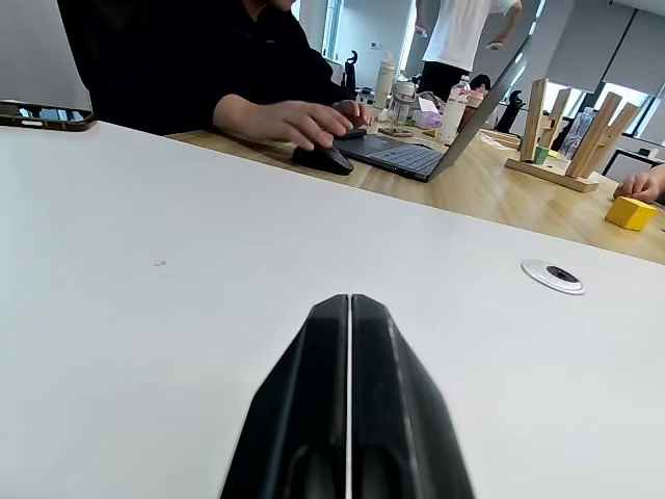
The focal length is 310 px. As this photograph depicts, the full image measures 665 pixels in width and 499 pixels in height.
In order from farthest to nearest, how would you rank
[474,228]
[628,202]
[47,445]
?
1. [628,202]
2. [474,228]
3. [47,445]

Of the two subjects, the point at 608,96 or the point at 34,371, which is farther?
the point at 608,96

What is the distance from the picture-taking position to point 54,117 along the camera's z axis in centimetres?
36.2

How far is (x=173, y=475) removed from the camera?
0.346 feet

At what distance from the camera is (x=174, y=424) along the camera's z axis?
0.119 m

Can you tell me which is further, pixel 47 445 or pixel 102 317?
pixel 102 317

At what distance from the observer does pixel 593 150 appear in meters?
0.689

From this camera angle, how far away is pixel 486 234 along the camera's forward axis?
1.120 feet

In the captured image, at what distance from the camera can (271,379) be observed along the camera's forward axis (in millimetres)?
65

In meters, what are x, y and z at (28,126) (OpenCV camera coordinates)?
(-0.352, -0.163, 0.350)

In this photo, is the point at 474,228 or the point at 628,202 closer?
the point at 474,228

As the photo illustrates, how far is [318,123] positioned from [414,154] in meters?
0.254

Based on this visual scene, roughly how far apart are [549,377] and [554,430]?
1.43 inches

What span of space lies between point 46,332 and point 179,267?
2.79 inches

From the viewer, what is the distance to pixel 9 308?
0.148m

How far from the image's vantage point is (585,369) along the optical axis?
0.189 metres

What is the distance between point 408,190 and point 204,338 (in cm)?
37.4

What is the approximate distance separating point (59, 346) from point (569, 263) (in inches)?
15.72

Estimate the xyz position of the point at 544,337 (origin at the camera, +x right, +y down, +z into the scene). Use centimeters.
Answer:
(13.6, 4.5, 20.9)

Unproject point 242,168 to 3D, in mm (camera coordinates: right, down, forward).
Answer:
(-113, -118, 368)

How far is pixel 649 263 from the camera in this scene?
14.18 inches

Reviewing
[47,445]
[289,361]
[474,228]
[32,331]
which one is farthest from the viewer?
[474,228]

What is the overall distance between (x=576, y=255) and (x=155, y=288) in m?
0.394
